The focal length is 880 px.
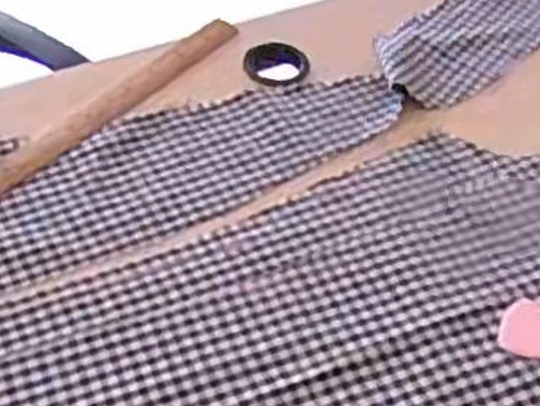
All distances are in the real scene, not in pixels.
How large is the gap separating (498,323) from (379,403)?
108 mm

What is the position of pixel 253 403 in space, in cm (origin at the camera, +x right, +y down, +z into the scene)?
(-1.0, 12.5, 55.7)

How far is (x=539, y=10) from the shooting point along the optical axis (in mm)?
861

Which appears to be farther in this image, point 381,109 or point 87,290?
point 381,109

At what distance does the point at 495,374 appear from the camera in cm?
58.6

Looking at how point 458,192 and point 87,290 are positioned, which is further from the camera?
point 458,192

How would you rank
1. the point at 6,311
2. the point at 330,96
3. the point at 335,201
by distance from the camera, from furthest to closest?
the point at 330,96
the point at 335,201
the point at 6,311

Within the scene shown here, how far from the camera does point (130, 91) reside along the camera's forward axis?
0.74m

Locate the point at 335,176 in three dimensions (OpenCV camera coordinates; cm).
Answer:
(5.1, -2.1, 69.6)

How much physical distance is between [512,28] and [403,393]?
414mm

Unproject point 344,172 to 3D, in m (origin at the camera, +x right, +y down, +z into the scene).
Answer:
(0.059, -0.024, 0.702)

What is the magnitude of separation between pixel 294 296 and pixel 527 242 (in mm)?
182

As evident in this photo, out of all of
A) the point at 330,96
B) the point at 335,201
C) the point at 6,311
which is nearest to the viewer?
the point at 6,311

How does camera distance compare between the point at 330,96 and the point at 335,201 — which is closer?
the point at 335,201

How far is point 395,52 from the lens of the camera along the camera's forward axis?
0.78m

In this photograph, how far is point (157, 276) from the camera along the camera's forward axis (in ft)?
2.04

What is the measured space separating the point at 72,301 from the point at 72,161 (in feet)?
0.42

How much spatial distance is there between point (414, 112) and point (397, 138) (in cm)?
3.5

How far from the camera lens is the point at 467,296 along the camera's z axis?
62.6 cm

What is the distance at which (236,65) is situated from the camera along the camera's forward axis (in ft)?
2.52

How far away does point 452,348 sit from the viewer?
0.59 meters

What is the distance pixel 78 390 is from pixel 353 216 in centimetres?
24.3

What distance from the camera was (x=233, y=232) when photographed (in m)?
0.65
